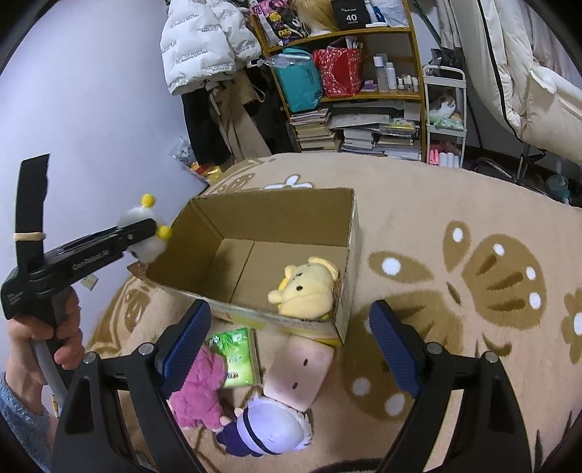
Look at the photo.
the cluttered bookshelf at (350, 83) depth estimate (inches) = 31.7
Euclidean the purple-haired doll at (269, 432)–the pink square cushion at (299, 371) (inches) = 2.8
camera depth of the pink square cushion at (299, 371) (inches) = 7.4
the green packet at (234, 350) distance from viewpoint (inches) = 9.5
